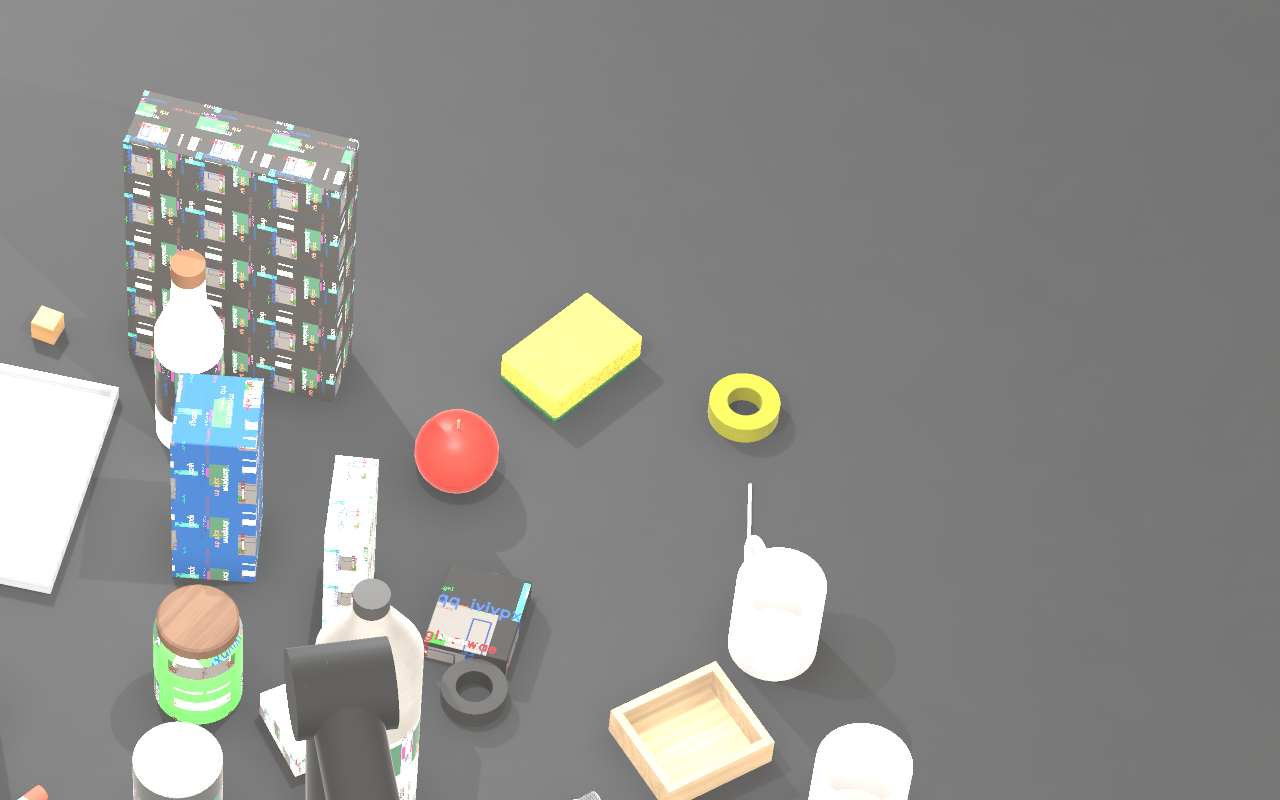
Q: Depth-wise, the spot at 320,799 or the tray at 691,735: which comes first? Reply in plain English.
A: The closer one is the spot at 320,799.
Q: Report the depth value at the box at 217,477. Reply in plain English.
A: That's 4.0 metres.
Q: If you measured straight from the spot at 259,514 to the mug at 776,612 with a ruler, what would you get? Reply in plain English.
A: Estimated: 0.5 metres.
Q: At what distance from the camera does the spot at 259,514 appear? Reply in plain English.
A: Roughly 4.1 metres from the viewpoint.
